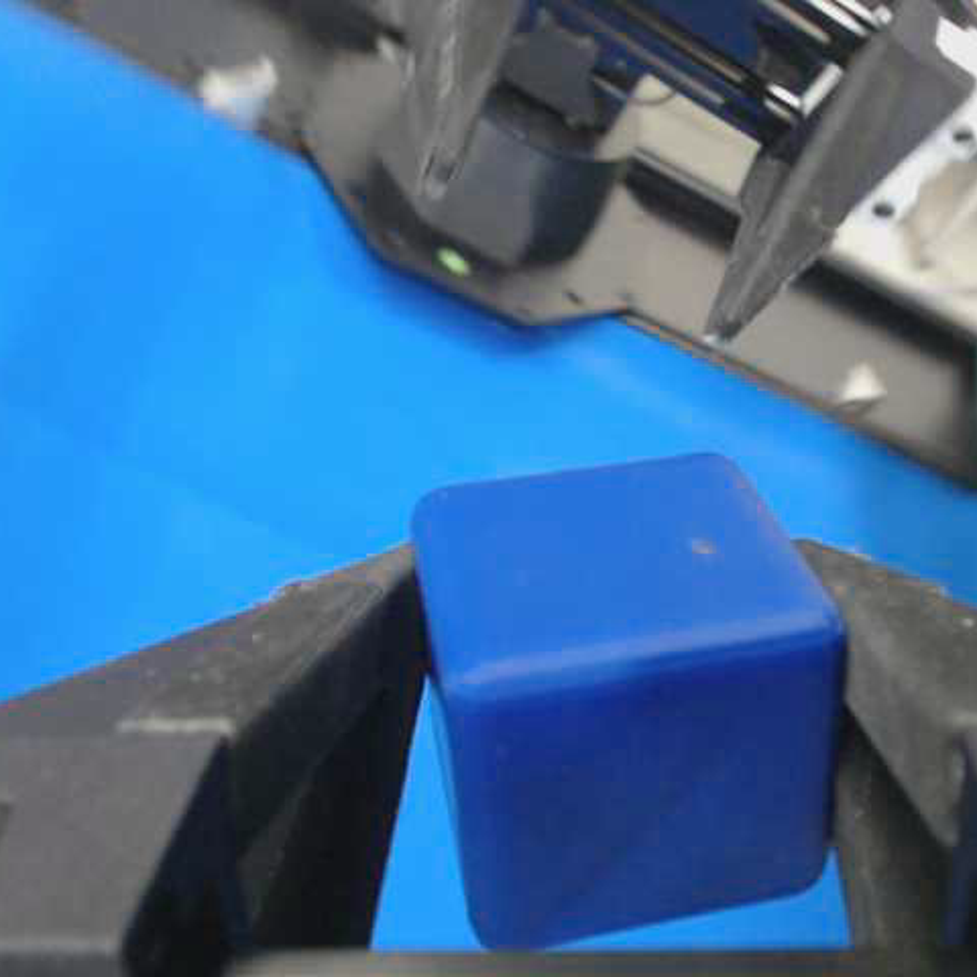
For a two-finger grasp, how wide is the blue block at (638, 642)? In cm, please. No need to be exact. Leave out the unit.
4
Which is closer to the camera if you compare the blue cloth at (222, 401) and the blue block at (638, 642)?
blue block
